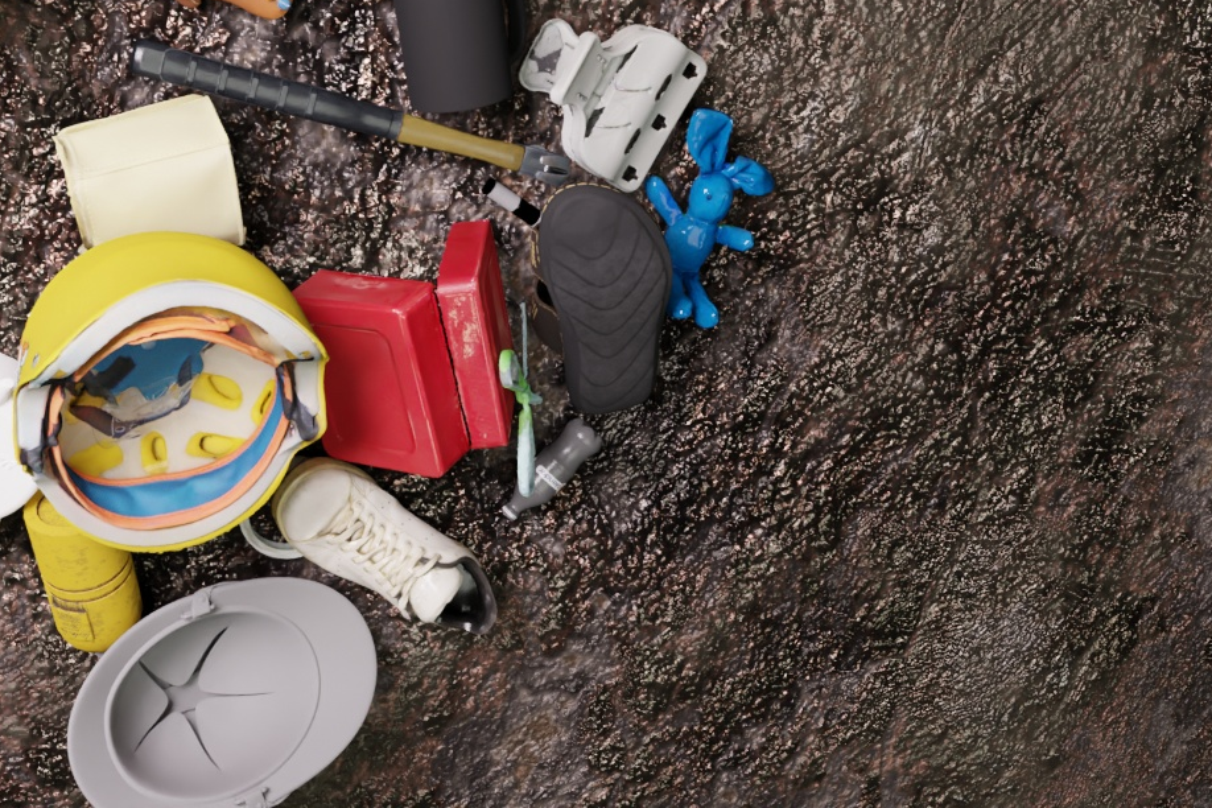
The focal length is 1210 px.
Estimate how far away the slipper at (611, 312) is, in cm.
99.7
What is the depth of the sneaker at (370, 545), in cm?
101.8
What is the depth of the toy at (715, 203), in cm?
102.3
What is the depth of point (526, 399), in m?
0.981
